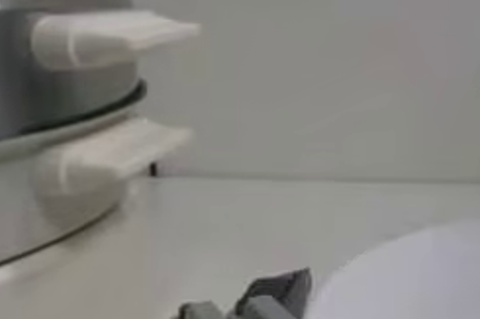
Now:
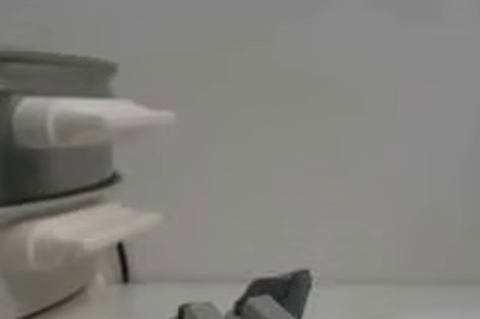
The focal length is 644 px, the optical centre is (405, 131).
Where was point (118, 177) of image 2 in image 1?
[144, 86]
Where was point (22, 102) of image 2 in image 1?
[40, 22]
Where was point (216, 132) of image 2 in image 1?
[237, 28]
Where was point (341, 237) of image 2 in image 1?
[366, 137]
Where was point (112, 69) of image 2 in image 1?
out of view
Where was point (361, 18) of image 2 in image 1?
out of view
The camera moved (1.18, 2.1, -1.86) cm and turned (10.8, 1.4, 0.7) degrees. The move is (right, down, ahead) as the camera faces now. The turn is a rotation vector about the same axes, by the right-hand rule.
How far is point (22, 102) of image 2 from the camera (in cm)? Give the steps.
Same point in image 1: (40, 22)
Lens distortion: small
Corrected for the turn = (40, 22) rotated by (-10.8, -1.4, -0.7) degrees = (23, 148)
Shift in y = 148 - 102 = 46 px
Pixels from centre = 148 - 131 = 17 px
Depth = (focal length × move down - pixels from centre × move ahead) / shift = (644 × 2.1 - 17 × (-1.86)) / 46 = (1352.4 - (-31.62)) / 46 = 1384.02 / 46 = 30.1 cm
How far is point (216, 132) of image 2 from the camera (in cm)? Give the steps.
Same point in image 1: (237, 28)
Lens distortion: small
Corrected for the turn = (237, 28) rotated by (-10.8, -1.4, -0.7) degrees = (222, 152)
Shift in y = 152 - 132 = 20 px
Pixels from centre = 152 - 131 = 21 px
Depth = (focal length × move down - pixels from centre × move ahead) / shift = (644 × 2.1 - 21 × (-1.86)) / 20 = (1352.4 - (-39.06)) / 20 = 1391.46 / 20 = 69.6 cm
